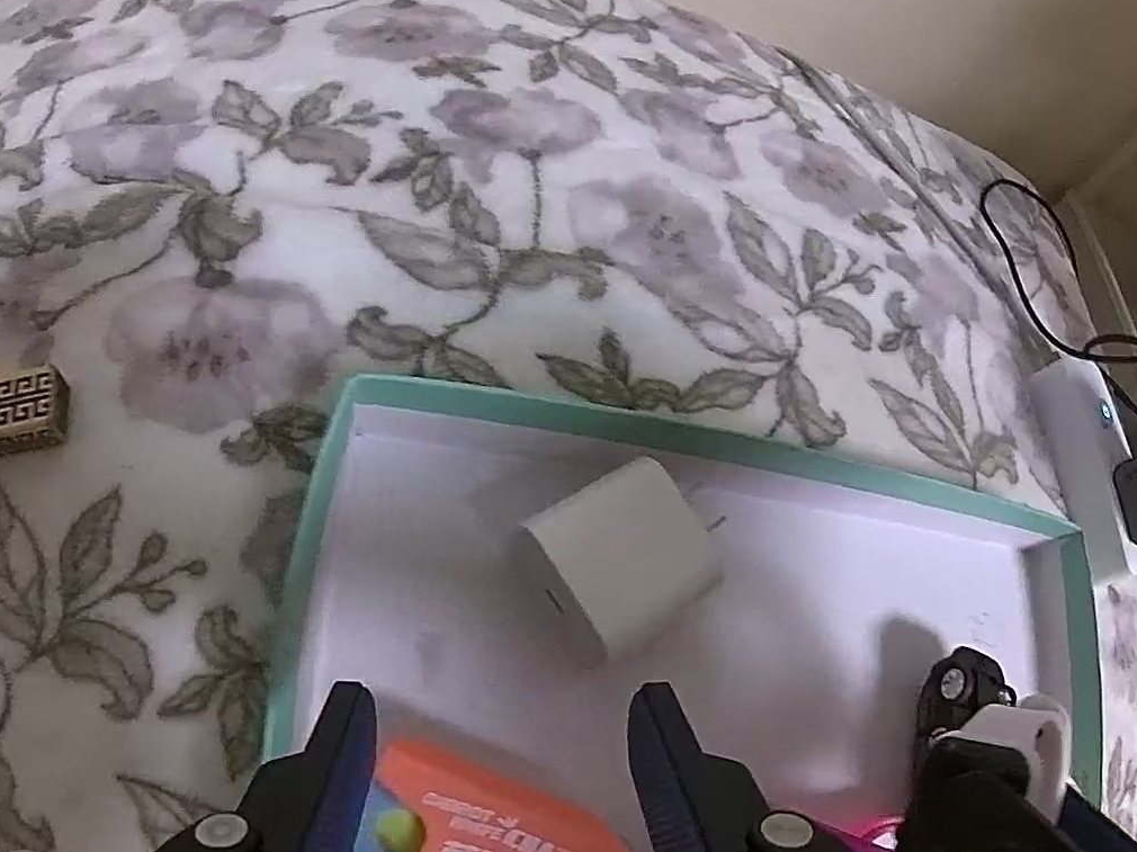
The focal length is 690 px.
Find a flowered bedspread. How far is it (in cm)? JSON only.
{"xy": [215, 175], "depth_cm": 20.8}
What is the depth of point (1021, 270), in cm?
31.4
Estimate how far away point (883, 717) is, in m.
0.199
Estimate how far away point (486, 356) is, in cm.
21.0
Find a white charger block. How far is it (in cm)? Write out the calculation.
Pixel: (621, 556)
Endpoints: (578, 492), (662, 628)
Span in the image = √((662 − 578)² + (628 − 492)²) = 160 px
Actual span ≈ 4.0 cm
Distance = focal length × actual span / span in the image = 690 × 4.0 / 160 = 17.2 cm
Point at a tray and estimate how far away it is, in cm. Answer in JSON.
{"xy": [859, 571], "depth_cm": 21.3}
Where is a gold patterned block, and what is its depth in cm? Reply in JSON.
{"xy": [8, 414], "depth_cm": 16.0}
